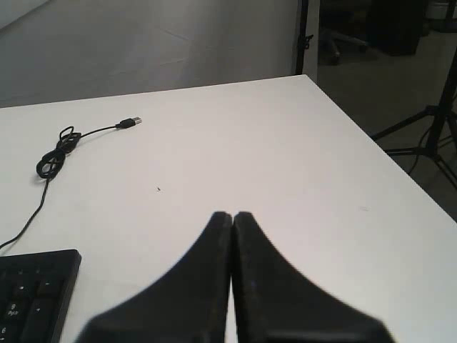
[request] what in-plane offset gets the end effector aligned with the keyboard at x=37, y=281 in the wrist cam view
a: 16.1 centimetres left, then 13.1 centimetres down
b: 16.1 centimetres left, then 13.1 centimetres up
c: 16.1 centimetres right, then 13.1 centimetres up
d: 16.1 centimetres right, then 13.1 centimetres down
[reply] a: 16.1 centimetres left, then 13.1 centimetres down
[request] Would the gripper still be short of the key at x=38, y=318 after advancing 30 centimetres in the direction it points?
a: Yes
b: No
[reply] b: No
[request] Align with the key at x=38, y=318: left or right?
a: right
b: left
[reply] b: left
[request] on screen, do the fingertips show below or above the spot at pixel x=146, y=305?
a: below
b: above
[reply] b: above
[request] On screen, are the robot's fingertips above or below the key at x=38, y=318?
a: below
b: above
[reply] b: above
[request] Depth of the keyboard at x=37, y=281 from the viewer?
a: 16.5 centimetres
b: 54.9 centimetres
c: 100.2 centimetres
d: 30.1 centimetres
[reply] d: 30.1 centimetres
